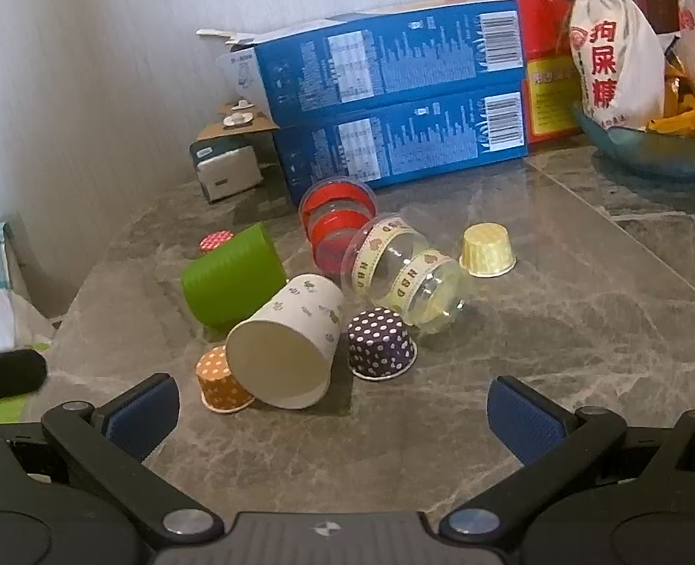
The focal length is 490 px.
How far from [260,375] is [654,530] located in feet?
0.92

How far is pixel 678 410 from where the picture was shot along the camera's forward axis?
237mm

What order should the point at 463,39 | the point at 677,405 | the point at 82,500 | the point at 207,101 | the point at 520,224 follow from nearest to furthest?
the point at 82,500
the point at 677,405
the point at 520,224
the point at 463,39
the point at 207,101

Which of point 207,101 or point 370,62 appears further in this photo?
point 207,101

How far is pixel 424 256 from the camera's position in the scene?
0.33m

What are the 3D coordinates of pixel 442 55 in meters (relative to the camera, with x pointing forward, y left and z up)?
(0.504, -0.110, 0.257)

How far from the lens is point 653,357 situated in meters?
0.28

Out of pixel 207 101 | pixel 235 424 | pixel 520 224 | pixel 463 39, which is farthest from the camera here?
pixel 207 101

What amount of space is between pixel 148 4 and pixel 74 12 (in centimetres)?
13.3

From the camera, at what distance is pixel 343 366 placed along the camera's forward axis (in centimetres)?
34.4

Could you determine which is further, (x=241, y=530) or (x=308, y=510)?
(x=308, y=510)

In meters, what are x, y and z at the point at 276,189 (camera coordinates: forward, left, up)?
(0.661, 0.098, 0.129)

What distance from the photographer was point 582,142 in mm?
585

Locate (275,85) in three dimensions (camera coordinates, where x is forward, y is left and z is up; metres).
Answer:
(0.499, 0.078, 0.215)

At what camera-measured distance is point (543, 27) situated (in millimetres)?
515

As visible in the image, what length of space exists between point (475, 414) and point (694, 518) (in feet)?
0.79

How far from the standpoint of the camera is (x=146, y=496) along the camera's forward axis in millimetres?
61

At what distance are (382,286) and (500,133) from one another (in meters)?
0.33

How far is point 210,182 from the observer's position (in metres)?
0.66

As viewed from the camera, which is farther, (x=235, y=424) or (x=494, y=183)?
(x=494, y=183)

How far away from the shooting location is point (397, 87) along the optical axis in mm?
519

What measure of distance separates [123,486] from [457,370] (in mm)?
276

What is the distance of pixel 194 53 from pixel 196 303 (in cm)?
50.3
